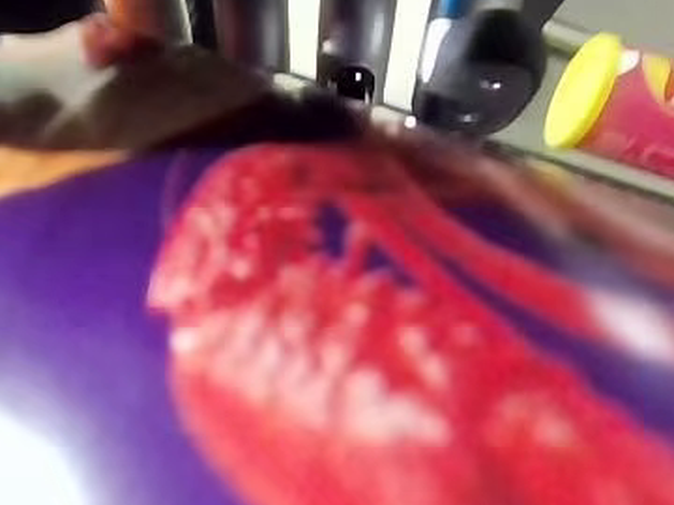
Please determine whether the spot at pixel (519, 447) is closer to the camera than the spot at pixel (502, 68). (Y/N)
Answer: Y.
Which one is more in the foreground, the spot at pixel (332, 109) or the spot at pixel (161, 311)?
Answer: spot at pixel (161, 311)
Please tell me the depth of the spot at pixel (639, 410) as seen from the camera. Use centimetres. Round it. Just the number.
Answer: 7
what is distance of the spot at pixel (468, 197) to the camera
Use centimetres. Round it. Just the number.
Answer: 9
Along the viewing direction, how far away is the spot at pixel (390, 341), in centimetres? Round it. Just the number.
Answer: 7
